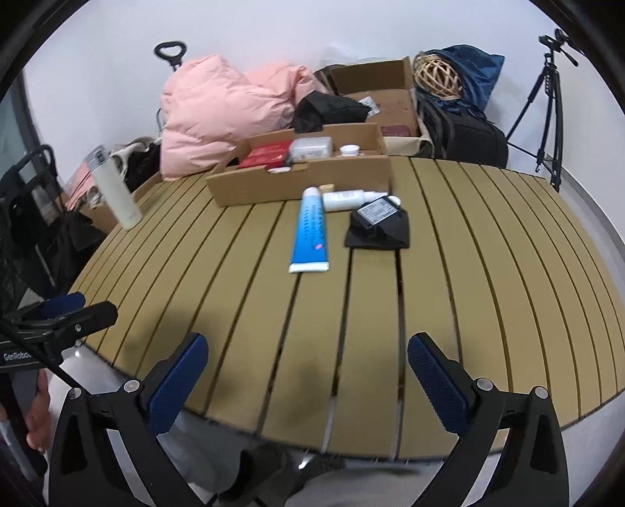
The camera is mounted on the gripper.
Question: How far apart are the small white bottle at pixel (346, 200) and the pink padded jacket at pixel (223, 113) in real space, point to point?
Answer: 383 millimetres

Question: Checking: how far is the small white jar at pixel (349, 149) from my camera right now?
Answer: 451 millimetres

Question: Checking: how far is the small white jar at pixel (349, 149) from the red box at pixel (266, 153)?
Answer: 173 millimetres

Question: In the actual world, the slatted tan bench at pixel (449, 281) is how far from the shallow open cardboard tray at pixel (301, 181)?
Answer: 249 millimetres

